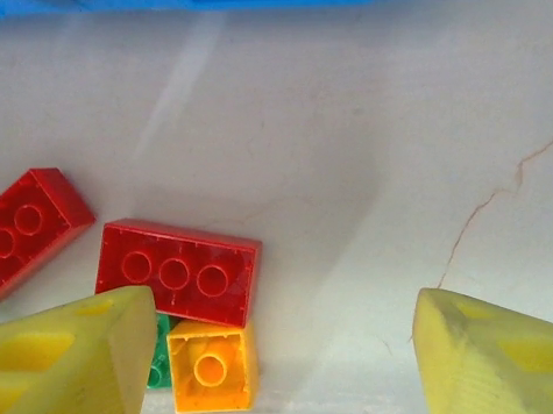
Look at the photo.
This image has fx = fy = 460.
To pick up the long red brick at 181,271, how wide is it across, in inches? Looks like 1.3 inches.
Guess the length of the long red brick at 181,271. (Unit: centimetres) 6.4 centimetres or so.
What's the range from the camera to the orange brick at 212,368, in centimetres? Somewhere near 18.4 centimetres.
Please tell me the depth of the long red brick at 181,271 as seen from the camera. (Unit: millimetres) I'd estimate 186 millimetres.
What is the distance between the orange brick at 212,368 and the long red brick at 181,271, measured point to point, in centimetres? Roughly 4.1 centimetres.
